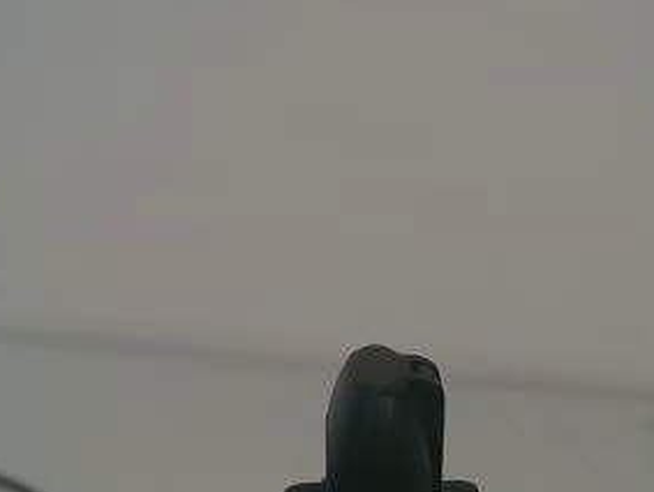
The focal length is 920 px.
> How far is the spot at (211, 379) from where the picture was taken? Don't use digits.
Five hundred seventy-seven millimetres.
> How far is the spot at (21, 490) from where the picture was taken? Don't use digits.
Four hundred sixty millimetres.
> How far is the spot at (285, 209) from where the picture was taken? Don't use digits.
Five hundred fifty-five millimetres.
